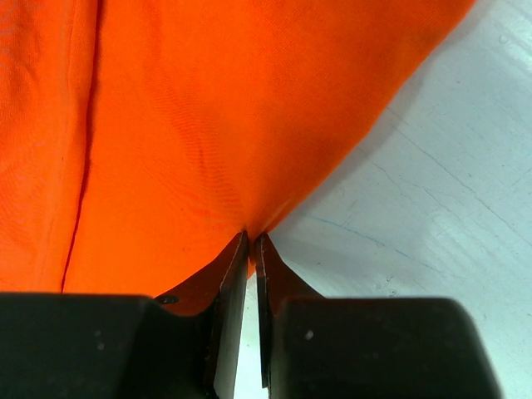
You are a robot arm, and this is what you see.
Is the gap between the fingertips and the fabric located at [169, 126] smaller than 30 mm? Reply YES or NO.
NO
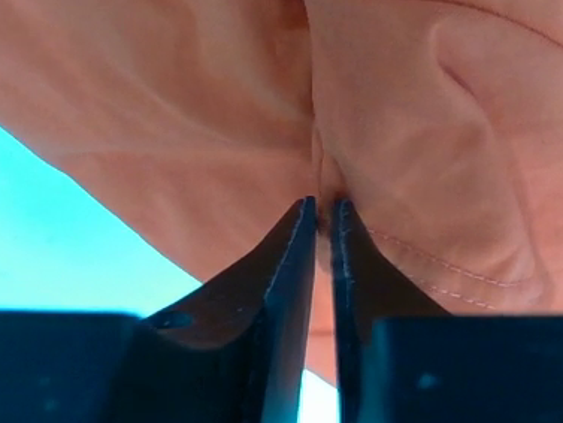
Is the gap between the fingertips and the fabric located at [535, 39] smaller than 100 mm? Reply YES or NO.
YES
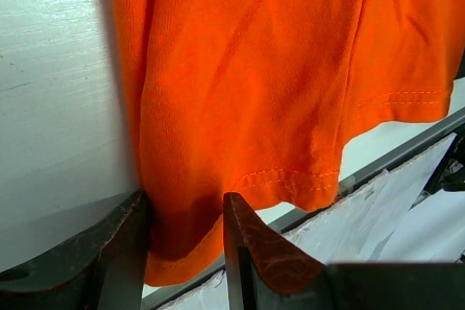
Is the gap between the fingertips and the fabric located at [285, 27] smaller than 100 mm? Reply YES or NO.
YES
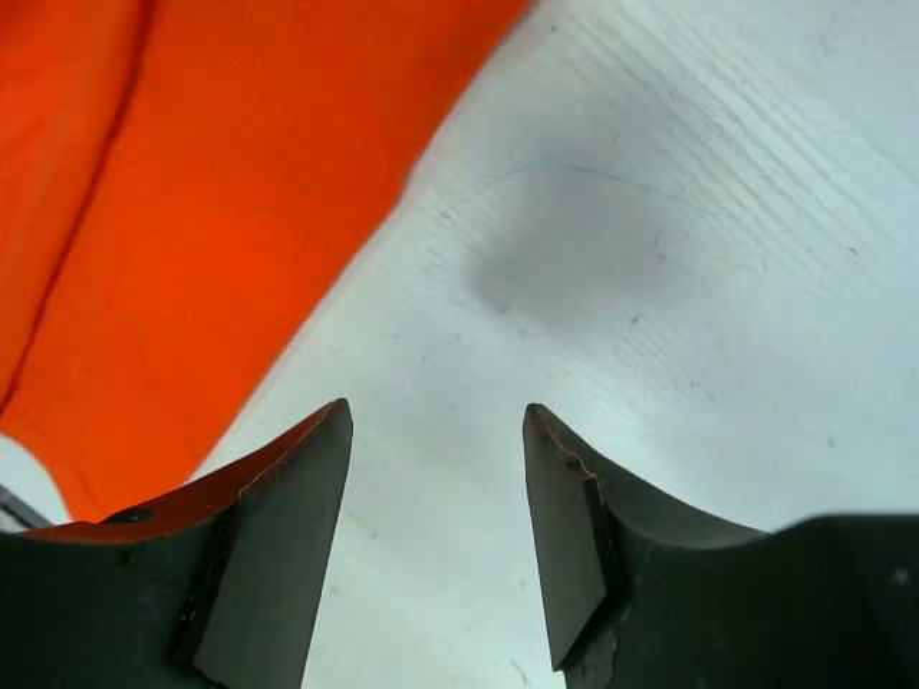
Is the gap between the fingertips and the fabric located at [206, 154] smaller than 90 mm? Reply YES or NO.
NO
